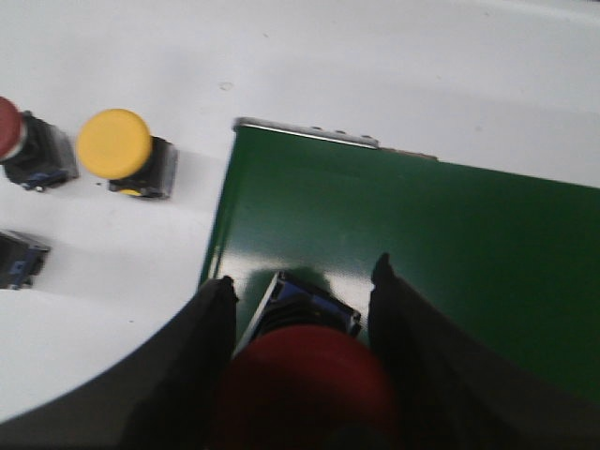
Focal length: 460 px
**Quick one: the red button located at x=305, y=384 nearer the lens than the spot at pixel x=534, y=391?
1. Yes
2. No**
2.

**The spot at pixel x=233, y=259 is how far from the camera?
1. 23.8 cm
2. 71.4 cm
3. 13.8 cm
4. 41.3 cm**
1.

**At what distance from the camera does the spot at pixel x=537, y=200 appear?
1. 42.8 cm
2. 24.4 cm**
2.

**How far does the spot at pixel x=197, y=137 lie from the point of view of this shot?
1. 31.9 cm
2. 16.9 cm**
1.

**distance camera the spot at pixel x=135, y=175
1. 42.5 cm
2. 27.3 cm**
2.

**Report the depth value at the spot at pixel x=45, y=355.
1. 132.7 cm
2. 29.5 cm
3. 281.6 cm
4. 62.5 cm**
2.

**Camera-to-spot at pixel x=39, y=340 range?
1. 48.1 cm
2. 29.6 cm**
2.

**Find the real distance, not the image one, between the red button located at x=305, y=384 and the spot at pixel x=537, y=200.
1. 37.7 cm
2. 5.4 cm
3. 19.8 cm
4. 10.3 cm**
3.

